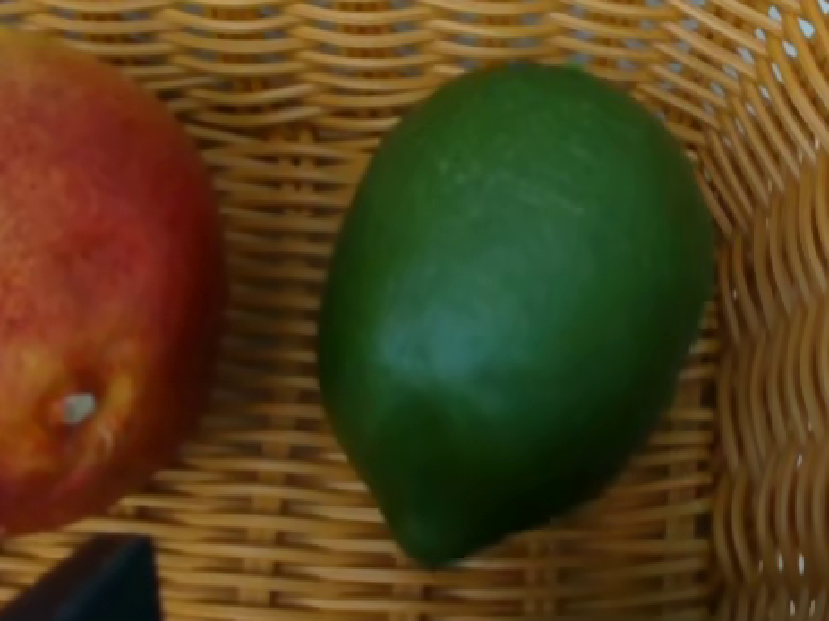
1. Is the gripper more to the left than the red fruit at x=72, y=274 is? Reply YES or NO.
NO.
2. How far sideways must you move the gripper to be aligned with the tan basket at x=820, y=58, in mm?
I'd say 48 mm right.
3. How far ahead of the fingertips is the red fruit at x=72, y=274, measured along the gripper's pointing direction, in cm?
It's 2.8 cm.
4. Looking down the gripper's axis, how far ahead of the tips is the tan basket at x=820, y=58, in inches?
3.0 in along the approach axis.
